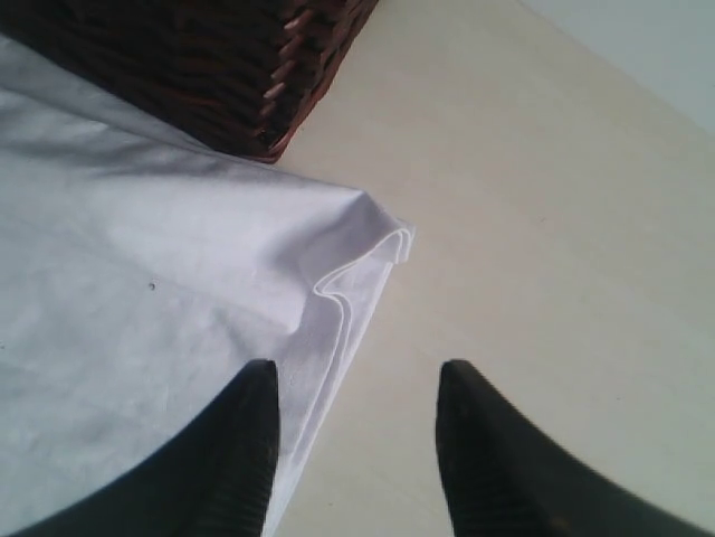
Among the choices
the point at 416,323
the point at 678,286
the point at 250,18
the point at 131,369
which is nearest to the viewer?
the point at 250,18

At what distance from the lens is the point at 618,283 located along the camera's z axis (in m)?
0.34

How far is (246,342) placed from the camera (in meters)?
0.26

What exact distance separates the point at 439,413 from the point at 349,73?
10.19 inches

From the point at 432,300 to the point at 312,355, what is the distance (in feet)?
0.24

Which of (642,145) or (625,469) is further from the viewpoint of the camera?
(642,145)

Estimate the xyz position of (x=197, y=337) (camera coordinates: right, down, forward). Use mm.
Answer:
(-72, 41, 253)

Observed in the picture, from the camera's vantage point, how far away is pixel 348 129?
0.32m

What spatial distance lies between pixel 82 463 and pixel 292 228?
138 mm

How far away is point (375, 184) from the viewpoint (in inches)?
12.29

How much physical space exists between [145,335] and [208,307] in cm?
2.9

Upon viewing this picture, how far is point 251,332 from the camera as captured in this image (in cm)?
26.2

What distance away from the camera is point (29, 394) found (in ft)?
0.73

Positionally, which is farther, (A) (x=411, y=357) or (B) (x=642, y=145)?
(B) (x=642, y=145)

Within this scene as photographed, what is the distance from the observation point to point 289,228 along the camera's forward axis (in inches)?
11.24

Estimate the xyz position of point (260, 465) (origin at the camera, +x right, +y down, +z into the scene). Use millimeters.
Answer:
(-17, 39, 100)

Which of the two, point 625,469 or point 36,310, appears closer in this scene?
point 36,310

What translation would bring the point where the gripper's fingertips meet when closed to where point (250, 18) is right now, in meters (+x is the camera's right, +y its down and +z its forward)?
(-0.036, -0.112, 0.075)

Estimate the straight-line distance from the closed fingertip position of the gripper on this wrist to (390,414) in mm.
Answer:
159

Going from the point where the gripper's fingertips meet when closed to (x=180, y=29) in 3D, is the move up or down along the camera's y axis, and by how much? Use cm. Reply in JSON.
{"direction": "up", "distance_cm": 11.6}

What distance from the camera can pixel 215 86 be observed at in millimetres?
243

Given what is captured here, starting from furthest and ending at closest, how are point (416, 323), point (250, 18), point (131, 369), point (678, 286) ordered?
1. point (678, 286)
2. point (416, 323)
3. point (131, 369)
4. point (250, 18)

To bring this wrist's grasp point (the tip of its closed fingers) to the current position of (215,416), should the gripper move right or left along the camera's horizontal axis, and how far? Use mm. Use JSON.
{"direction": "left", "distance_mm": 22}

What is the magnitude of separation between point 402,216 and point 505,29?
0.17 meters

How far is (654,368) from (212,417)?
0.32m

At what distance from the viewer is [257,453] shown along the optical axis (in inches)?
3.82

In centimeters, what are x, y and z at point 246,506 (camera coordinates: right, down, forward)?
(-1.8, 4.2, 9.0)
